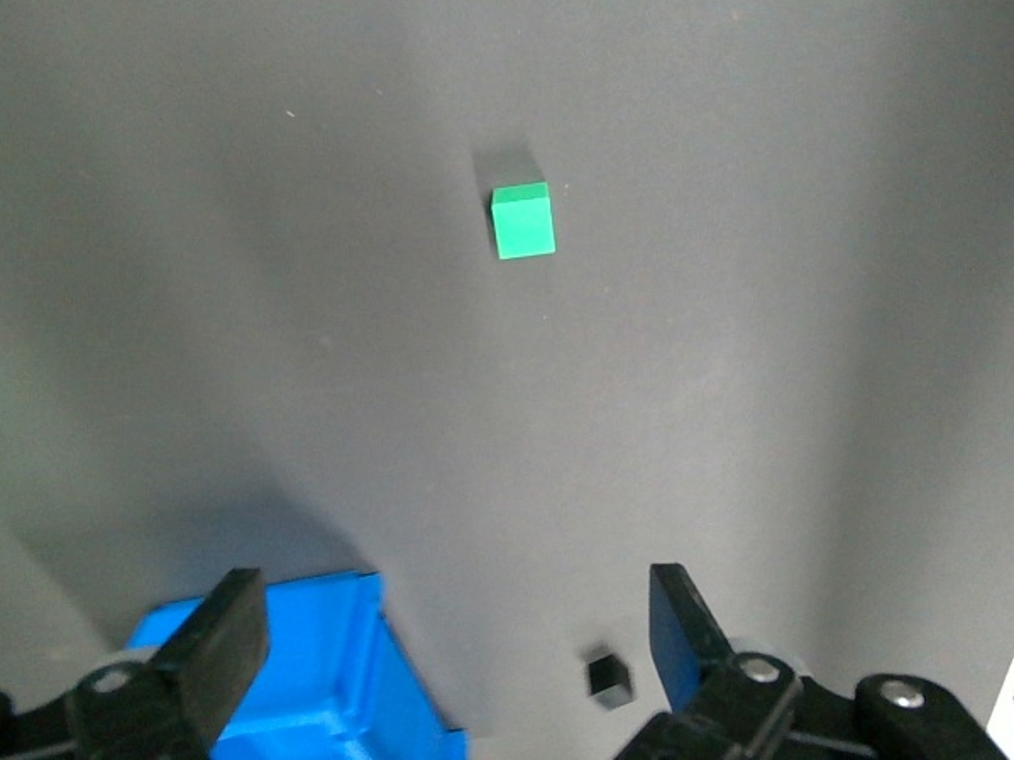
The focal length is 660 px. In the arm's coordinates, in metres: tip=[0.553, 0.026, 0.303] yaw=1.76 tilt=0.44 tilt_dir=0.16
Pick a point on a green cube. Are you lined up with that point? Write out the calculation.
Green cube: pixel (520, 209)
Spot straight below the gripper: (489, 219)
Gap right in the image ≈ 0.020 m
Gap up in the image ≈ 0.016 m
Image right, in the arm's axes = (cos(yaw), sin(yaw)) = (cos(1.76), sin(1.76)) = (-0.188, 0.982)
Image up, in the arm's axes = (-sin(yaw), cos(yaw)) = (-0.982, -0.188)
Move = gap right × image right + gap up × image up = 0.020 × (-0.188, 0.982) + 0.016 × (-0.982, -0.188) = (-0.019, 0.017) m
Goal = tip + move = (0.553, 0.026) + (-0.019, 0.017) = (0.534, 0.043) m
Length of the move = √((-0.019)² + 0.017²) = 0.025 m
Lined up (within 0.02 m)? 0.025 ≥ 0.02, so no
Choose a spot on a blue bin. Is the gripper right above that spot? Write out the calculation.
Blue bin: pixel (336, 693)
Spot straight below the gripper: (489, 219)
Gap right in the image ≈ -0.122 m
Gap up in the image ≈ -0.327 m
Image right, in the arm's axes = (cos(yaw), sin(yaw)) = (cos(1.76), sin(1.76)) = (-0.188, 0.982)
Image up, in the arm's axes = (-sin(yaw), cos(yaw)) = (-0.982, -0.188)
Move = gap right × image right + gap up × image up = -0.122 × (-0.188, 0.982) + (-0.327) × (-0.982, -0.188) = (0.344, -0.058) m
Goal = tip + move = (0.553, 0.026) + (0.344, -0.058) = (0.897, -0.032) m
Length of the move = √(0.344² + (-0.058)²) = 0.349 m
Lined up (within 0.02 m)? 0.349 ≥ 0.02, so no
